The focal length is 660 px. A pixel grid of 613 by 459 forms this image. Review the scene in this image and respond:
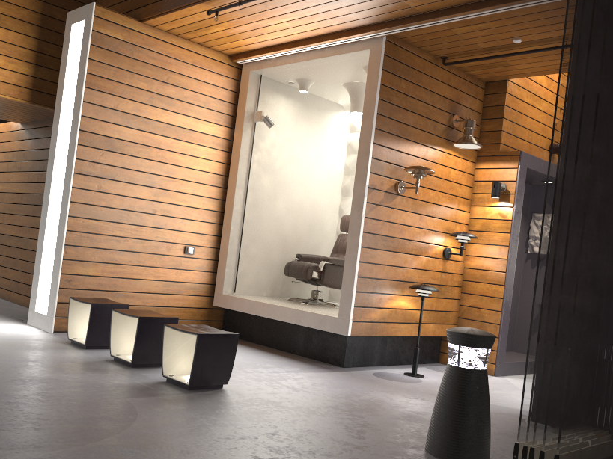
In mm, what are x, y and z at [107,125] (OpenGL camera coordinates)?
(-1894, 985, -6362)

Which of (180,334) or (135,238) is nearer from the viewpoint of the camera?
(180,334)

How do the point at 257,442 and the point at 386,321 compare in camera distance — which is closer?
the point at 257,442

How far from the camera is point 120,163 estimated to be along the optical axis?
6472 millimetres

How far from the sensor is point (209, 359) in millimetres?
4423

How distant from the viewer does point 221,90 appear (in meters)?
7.25

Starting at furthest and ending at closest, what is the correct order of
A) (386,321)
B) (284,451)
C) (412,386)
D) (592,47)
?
(386,321), (412,386), (592,47), (284,451)

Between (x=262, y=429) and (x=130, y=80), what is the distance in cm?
411

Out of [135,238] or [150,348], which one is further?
[135,238]

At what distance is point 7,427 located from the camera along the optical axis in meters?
3.15

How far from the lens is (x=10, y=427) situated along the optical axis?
3.14 meters

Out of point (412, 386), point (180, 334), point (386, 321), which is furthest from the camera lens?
point (386, 321)

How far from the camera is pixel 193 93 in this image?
276 inches

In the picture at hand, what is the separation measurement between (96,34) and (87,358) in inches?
120

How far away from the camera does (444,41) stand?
6.02 metres

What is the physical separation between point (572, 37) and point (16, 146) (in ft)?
23.4

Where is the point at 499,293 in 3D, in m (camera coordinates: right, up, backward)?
(1.97, -0.65, -6.73)

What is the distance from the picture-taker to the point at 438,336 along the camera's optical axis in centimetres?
710

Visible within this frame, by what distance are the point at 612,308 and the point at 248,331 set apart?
164 inches

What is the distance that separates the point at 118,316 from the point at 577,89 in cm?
365

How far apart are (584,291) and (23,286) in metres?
6.53

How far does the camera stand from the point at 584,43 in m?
3.59

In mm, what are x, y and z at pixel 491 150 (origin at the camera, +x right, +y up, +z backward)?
(1952, 832, -6994)
